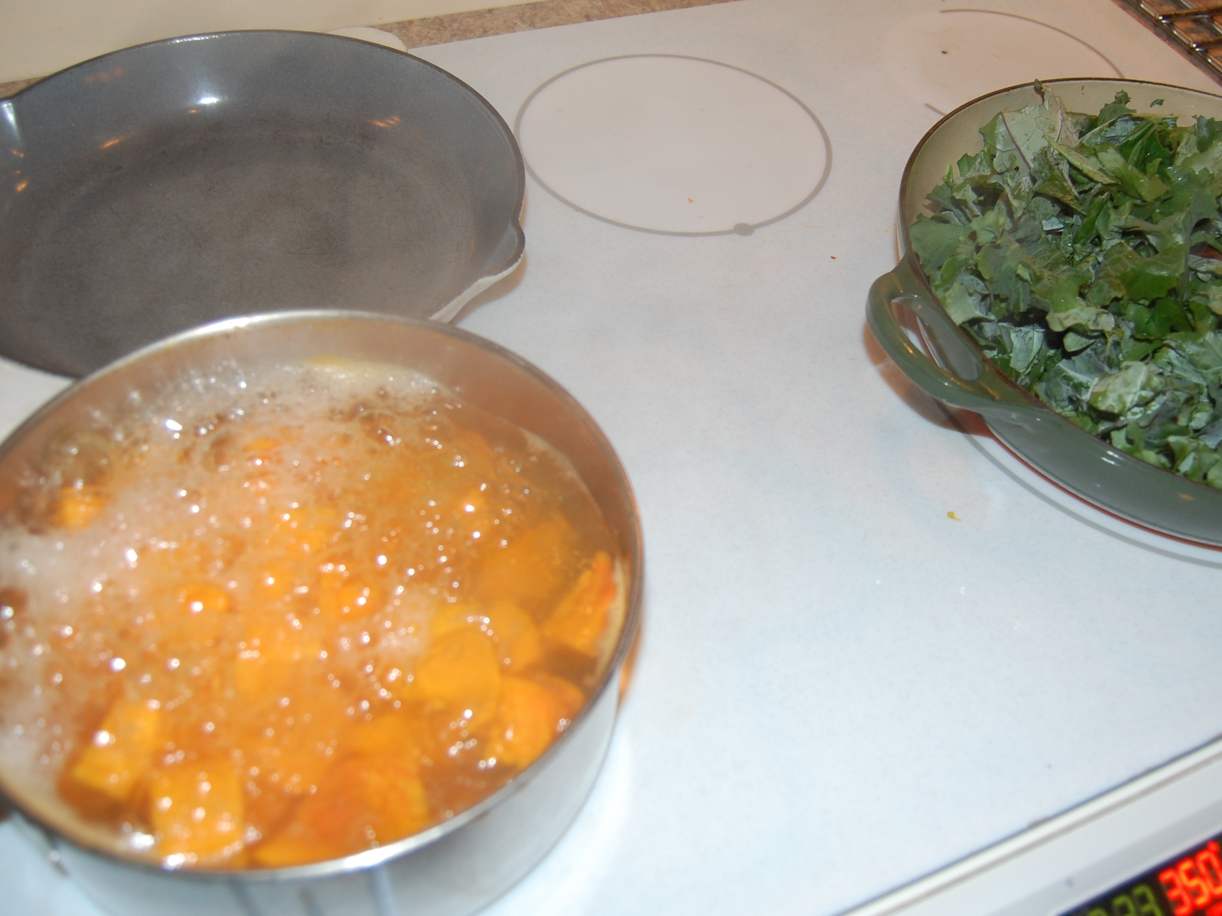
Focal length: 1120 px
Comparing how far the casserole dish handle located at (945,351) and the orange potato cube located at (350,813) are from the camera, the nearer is the orange potato cube.
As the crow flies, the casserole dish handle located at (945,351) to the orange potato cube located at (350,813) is 31 cm.
